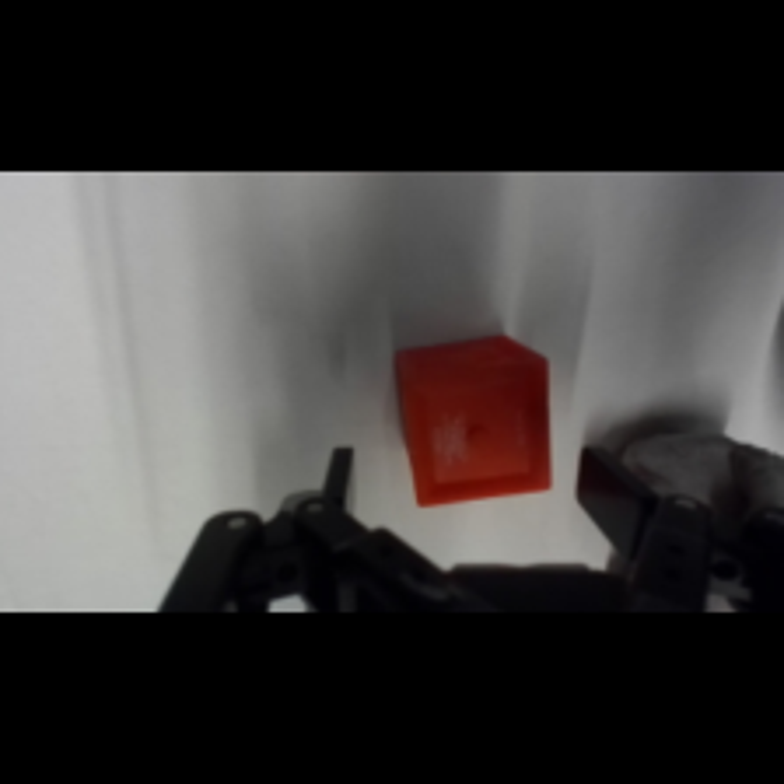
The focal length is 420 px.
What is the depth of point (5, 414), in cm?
20.5
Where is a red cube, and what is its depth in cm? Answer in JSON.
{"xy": [470, 418], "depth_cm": 15.9}
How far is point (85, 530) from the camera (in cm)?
22.5
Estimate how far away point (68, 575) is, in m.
0.233
